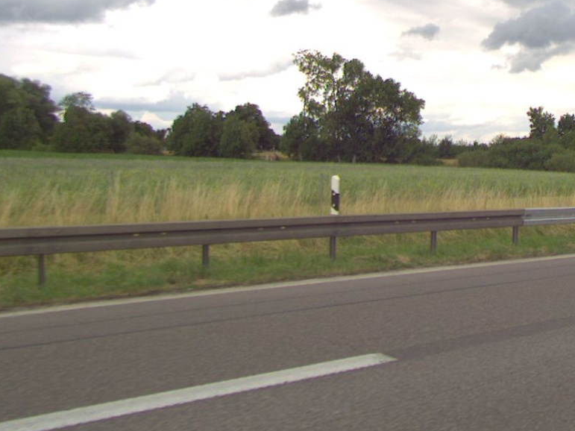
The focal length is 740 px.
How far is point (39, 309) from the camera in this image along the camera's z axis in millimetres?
8234

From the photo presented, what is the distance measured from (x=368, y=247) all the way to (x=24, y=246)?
5.65 metres

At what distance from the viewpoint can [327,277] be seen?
9945mm

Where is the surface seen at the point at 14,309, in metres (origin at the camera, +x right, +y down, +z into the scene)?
(-2.70, 0.89, 8.25)

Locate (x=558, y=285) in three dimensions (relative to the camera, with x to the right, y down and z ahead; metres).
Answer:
(3.44, 0.87, 9.04)

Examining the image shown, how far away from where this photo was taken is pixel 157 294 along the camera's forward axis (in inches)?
352

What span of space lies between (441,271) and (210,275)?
3.15 metres

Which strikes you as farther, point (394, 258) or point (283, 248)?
point (283, 248)

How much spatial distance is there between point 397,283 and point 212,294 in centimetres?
232

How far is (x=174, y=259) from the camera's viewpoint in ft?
39.1

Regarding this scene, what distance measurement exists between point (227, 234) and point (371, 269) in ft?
6.81

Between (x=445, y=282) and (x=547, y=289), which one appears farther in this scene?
(x=445, y=282)

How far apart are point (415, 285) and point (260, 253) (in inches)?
122

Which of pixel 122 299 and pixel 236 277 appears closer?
pixel 122 299

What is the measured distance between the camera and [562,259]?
38.0 ft

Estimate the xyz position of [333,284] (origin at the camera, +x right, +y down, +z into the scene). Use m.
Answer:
(0.60, 0.83, 9.41)

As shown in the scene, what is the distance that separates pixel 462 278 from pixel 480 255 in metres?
2.06

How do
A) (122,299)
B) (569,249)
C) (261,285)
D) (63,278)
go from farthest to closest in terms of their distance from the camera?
(569,249) > (63,278) > (261,285) > (122,299)

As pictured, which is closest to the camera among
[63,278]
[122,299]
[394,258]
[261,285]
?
[122,299]

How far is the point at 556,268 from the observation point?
10.5m

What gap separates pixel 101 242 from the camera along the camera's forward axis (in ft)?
30.4

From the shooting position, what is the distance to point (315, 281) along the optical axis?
31.5 feet

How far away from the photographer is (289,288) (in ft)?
30.4
